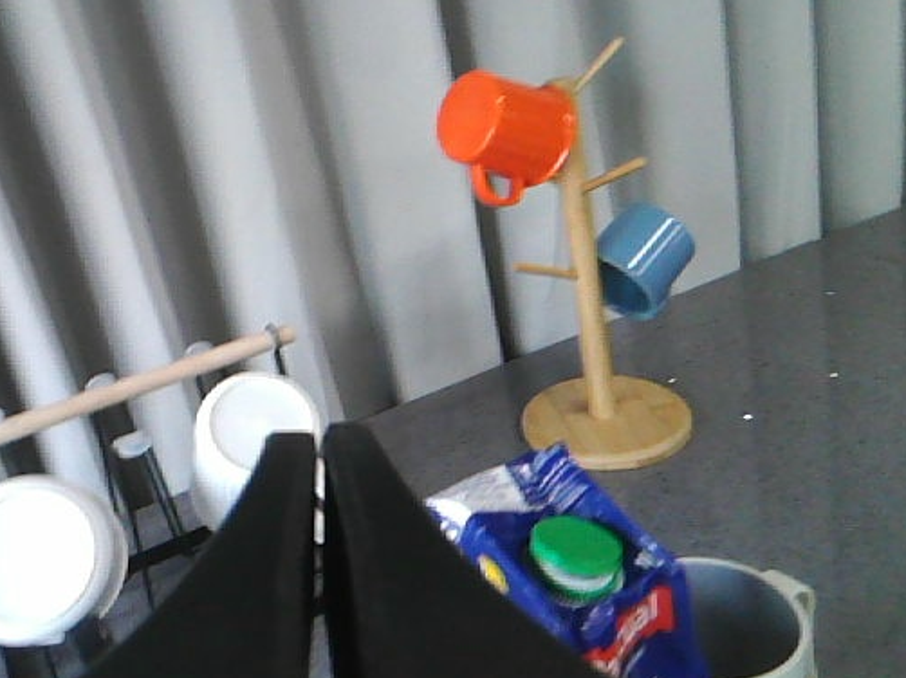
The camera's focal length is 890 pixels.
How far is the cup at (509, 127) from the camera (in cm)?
60.0
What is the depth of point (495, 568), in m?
0.324
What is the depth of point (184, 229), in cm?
71.6
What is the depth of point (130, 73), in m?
0.674
